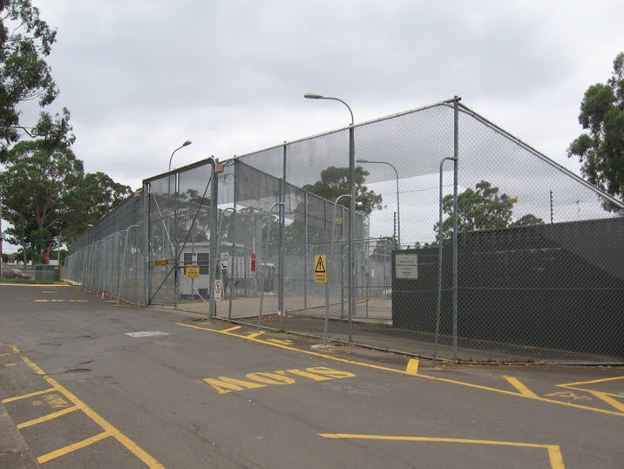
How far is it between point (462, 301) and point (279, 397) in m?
6.31

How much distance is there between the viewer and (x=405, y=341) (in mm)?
10781

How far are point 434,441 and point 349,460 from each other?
101cm

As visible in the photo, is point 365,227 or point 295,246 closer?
point 295,246

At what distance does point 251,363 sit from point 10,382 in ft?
11.9

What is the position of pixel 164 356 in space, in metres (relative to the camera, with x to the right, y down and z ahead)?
(-2.74, 2.25, 9.10)

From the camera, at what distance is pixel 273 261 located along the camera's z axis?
714 inches

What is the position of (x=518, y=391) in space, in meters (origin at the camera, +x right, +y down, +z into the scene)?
(2.86, 2.18, 6.82)

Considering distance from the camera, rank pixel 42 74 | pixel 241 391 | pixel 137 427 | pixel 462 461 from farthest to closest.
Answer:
pixel 42 74 → pixel 241 391 → pixel 137 427 → pixel 462 461

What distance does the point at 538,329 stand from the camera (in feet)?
32.6

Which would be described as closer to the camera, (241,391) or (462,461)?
(462,461)

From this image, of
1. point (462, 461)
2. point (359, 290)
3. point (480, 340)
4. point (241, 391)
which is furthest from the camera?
point (359, 290)

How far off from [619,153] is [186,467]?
2587 cm

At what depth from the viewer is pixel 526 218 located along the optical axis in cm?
946

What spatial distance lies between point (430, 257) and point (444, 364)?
365 centimetres

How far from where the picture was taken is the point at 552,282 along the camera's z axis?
9852mm

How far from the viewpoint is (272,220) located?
14.8 m

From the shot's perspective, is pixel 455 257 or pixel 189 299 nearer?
pixel 455 257

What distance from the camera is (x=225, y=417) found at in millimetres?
5465

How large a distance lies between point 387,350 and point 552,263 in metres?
3.71

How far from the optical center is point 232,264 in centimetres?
1379

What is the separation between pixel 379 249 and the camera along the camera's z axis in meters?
16.1

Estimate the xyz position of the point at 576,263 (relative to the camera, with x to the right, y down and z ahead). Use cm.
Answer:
(513, 57, 952)
